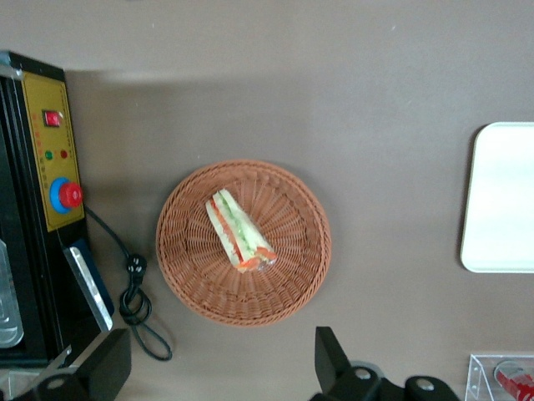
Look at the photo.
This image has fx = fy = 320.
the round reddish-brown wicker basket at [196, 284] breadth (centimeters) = 29.3
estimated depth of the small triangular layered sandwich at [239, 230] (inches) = 19.4
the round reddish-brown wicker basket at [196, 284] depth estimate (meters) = 0.587
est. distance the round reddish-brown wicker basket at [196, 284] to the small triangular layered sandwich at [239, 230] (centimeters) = 16.7
